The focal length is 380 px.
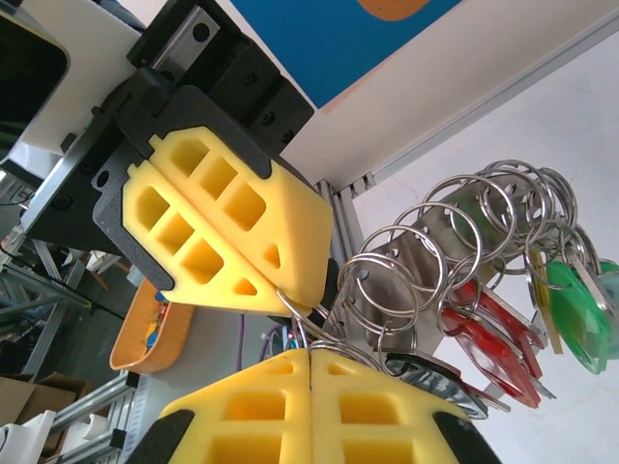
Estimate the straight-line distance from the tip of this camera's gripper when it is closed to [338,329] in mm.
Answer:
15

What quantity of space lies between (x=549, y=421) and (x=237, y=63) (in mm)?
374

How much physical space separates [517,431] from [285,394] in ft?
1.174

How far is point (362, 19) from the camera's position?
0.566m

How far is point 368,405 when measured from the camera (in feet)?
0.236

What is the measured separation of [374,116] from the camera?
0.680m

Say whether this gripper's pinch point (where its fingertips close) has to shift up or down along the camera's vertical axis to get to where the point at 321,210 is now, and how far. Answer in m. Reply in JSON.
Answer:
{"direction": "up", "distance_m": 0.040}

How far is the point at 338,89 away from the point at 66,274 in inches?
143.10

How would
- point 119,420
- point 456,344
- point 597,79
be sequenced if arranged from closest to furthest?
point 456,344 → point 597,79 → point 119,420

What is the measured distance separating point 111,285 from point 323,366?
389.8cm

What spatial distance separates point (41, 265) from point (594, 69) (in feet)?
12.839

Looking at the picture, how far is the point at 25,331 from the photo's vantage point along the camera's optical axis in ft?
10.171

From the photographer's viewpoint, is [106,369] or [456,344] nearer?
[456,344]

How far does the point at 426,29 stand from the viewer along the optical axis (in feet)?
1.929

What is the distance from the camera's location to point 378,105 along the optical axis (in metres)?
0.667

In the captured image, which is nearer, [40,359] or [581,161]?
[581,161]

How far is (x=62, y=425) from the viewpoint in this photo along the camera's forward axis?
2.760 feet

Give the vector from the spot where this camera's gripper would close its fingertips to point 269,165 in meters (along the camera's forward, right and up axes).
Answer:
(0.007, -0.011, 0.051)

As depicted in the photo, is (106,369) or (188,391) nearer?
(188,391)

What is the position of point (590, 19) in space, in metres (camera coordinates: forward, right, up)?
(0.611, 0.458, 0.344)

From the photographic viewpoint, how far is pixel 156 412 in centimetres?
67.3

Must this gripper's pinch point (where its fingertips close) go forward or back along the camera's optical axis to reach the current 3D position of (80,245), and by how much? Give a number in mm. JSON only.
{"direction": "forward", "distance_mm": 46}

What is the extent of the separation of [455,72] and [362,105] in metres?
0.166

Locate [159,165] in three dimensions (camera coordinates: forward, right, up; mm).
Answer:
(110, -43, 19)

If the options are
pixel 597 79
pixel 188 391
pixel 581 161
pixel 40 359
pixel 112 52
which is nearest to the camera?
pixel 112 52

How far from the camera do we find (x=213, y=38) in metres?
0.132

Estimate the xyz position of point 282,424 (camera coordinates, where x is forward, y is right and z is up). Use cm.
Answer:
(6.0, -0.4, -3.1)
